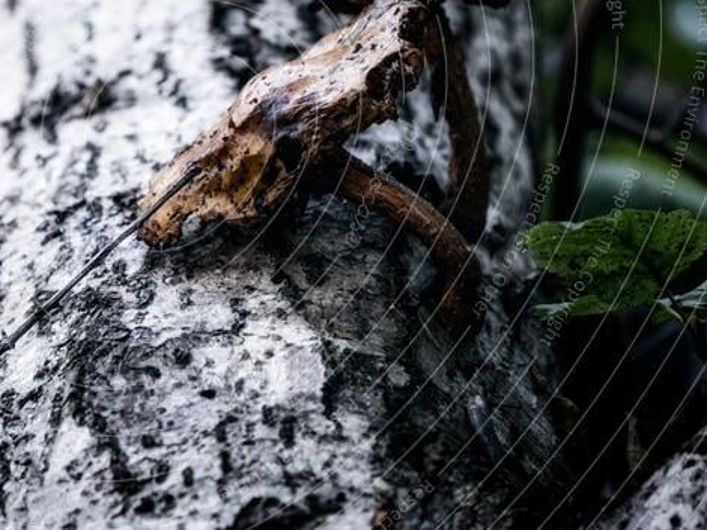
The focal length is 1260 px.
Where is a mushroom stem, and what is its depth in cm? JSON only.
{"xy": [415, 220], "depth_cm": 23.8}
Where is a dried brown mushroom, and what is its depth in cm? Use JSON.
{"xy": [351, 103], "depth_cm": 21.3}
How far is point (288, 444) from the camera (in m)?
0.216
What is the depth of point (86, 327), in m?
0.237
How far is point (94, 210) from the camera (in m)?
0.262
